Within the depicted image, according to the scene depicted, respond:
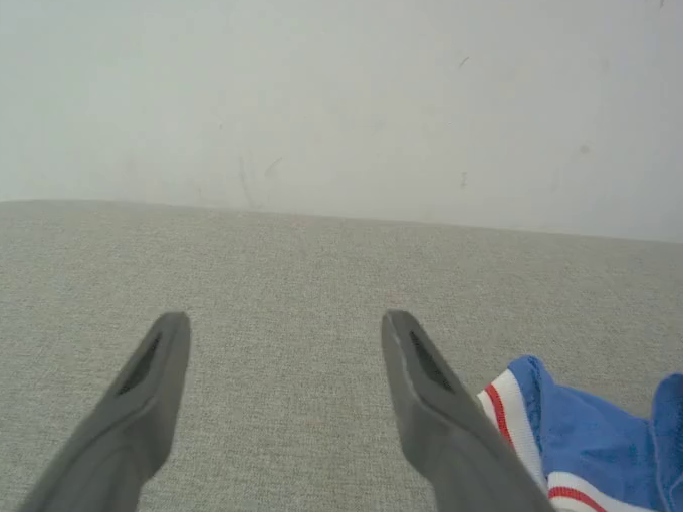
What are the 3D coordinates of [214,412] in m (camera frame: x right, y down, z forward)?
(-0.063, 0.077, 0.239)

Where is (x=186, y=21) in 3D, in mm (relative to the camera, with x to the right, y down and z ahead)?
(-167, -252, 516)

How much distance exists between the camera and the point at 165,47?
529mm

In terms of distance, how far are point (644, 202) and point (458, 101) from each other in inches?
10.06

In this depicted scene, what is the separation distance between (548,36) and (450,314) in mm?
361

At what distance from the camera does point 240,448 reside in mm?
224

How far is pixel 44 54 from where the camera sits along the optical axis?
52.9cm

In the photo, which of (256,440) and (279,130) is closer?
(256,440)

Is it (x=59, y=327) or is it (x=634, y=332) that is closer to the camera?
(x=59, y=327)

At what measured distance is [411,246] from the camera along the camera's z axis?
0.41 meters

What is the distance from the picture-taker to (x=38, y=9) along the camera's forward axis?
1.658 ft

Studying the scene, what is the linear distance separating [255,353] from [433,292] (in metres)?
0.13

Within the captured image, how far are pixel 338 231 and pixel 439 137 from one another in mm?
219

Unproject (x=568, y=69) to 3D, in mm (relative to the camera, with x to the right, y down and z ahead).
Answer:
(240, -197, 536)

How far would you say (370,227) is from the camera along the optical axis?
1.435 feet

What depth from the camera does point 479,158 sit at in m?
0.58

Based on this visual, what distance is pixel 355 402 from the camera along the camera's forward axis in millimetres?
255

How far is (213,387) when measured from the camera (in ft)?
0.83

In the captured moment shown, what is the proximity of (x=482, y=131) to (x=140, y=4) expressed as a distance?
1.308 feet

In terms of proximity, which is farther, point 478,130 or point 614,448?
point 478,130

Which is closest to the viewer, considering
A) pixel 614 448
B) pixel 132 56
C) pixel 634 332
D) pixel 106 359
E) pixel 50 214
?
pixel 614 448

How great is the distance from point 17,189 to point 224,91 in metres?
0.31

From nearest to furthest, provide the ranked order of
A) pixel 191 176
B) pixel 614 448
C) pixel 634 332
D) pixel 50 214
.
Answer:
pixel 614 448
pixel 634 332
pixel 50 214
pixel 191 176
